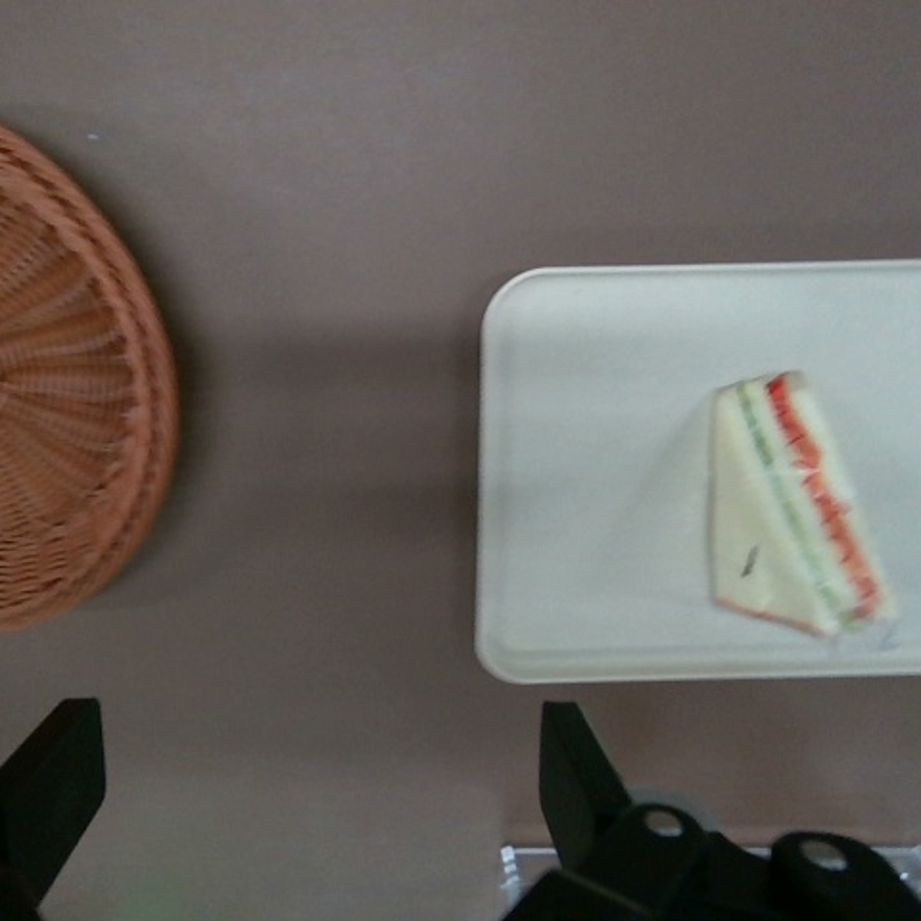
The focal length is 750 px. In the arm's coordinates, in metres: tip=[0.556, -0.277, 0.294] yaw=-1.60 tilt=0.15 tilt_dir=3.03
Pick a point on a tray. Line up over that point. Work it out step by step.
Tray: pixel (590, 482)
Spot straight below the gripper: (365, 408)
Offset right in the image ≈ 0.135 m
Offset up in the image ≈ -0.047 m
Image right, in the arm's axes = (cos(yaw), sin(yaw)) = (cos(-1.60), sin(-1.60)) = (-0.029, -1.000)
Image up, in the arm's axes = (-sin(yaw), cos(yaw)) = (1.000, -0.029)
Move = offset right · image right + offset up · image up = 0.135 · (-0.029, -1.000) + (-0.047) · (1.000, -0.029) = (-0.051, -0.134) m
Target = tip + move = (0.556, -0.277) + (-0.051, -0.134) = (0.505, -0.411) m
Distance to move = √((-0.051)² + (-0.134)²) = 0.143 m
Lined up already (within 0.02 m)? 0.143 ≥ 0.02, so no
